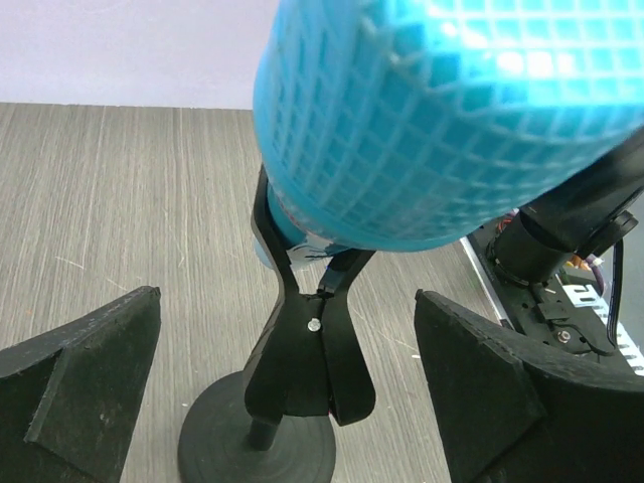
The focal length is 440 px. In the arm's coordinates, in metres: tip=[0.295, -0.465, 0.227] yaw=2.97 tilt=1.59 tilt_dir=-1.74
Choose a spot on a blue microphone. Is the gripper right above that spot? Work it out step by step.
Blue microphone: pixel (437, 105)
Spot straight below the gripper: (286, 296)
Gap right in the image ≈ 0.009 m
Gap up in the image ≈ -0.039 m, ignoring height (the point only appears above the landing spot because of the viewpoint)
Image right, in the arm's axes = (cos(yaw), sin(yaw)) = (cos(2.97), sin(2.97)) = (-0.985, 0.171)
Image up, in the arm's axes = (-sin(yaw), cos(yaw)) = (-0.171, -0.985)
Move = gap right × image right + gap up × image up = 0.009 × (-0.985, 0.171) + (-0.039) × (-0.171, -0.985) = (-0.002, 0.040) m
Target = tip + move = (0.295, -0.465) + (-0.002, 0.040) = (0.293, -0.425) m
Distance to move = √((-0.002)² + 0.040²) = 0.040 m
Lined up (within 0.02 m)? 0.040 ≥ 0.02, so no
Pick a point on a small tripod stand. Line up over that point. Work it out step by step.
Small tripod stand: pixel (304, 377)
Spot straight below the gripper: (286, 296)
Gap right in the image ≈ 0.004 m
Gap up in the image ≈ -0.032 m
Image right, in the arm's axes = (cos(yaw), sin(yaw)) = (cos(2.97), sin(2.97)) = (-0.985, 0.171)
Image up, in the arm's axes = (-sin(yaw), cos(yaw)) = (-0.171, -0.985)
Move = gap right × image right + gap up × image up = 0.004 × (-0.985, 0.171) + (-0.032) × (-0.171, -0.985) = (0.002, 0.032) m
Target = tip + move = (0.295, -0.465) + (0.002, 0.032) = (0.297, -0.433) m
Distance to move = √(0.002² + 0.032²) = 0.032 m
Already lined up (within 0.02 m)? 0.032 ≥ 0.02, so no
